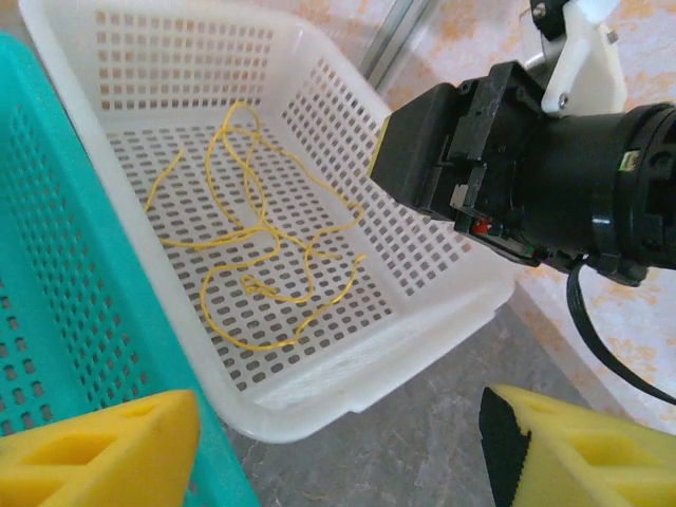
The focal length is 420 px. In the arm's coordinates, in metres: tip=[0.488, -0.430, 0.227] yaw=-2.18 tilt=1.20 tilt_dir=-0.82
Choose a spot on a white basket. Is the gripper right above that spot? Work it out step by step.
White basket: pixel (149, 74)
Going straight down, the gripper lands at: (222, 488)
Gap right in the picture ≈ -0.112 m
Gap up in the picture ≈ 0.321 m
Picture right, in the arm's axes = (cos(yaw), sin(yaw)) = (cos(-2.18), sin(-2.18)) = (-0.572, -0.820)
Picture up, in the arm's axes = (-sin(yaw), cos(yaw)) = (0.820, -0.572)
Move = gap right × picture right + gap up × picture up = -0.112 × (-0.572, -0.820) + 0.321 × (0.820, -0.572) = (0.327, -0.092) m
New position = tip + move = (0.488, -0.430) + (0.327, -0.092) = (0.815, -0.522) m
Length of the move = √(0.327² + (-0.092)²) = 0.340 m
Lined up (within 0.02 m)? 0.340 ≥ 0.02, so no
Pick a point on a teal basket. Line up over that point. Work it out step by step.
Teal basket: pixel (88, 338)
Going straight down, the gripper lands at: (222, 488)
Gap right in the picture ≈ -0.073 m
Gap up in the picture ≈ 0.075 m
Picture right, in the arm's axes = (cos(yaw), sin(yaw)) = (cos(-2.18), sin(-2.18)) = (-0.572, -0.820)
Picture up, in the arm's axes = (-sin(yaw), cos(yaw)) = (0.820, -0.572)
Move = gap right × picture right + gap up × picture up = -0.073 × (-0.572, -0.820) + 0.075 × (0.820, -0.572) = (0.103, 0.017) m
New position = tip + move = (0.488, -0.430) + (0.103, 0.017) = (0.591, -0.413) m
Length of the move = √(0.103² + 0.017²) = 0.104 m
Already lined up (within 0.02 m)? 0.104 ≥ 0.02, so no
